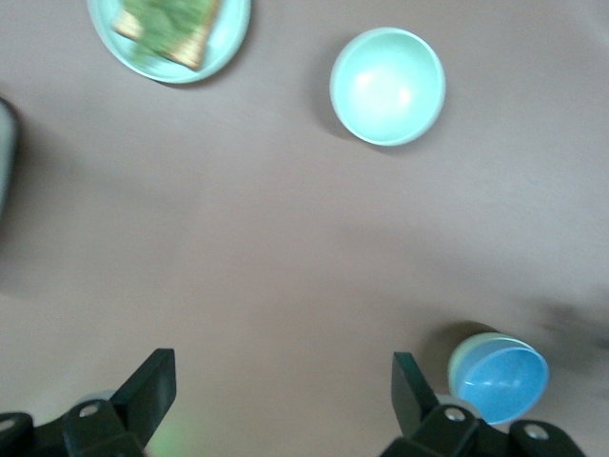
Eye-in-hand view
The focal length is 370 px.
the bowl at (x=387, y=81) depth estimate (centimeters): 48.5
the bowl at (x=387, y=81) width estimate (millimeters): 140
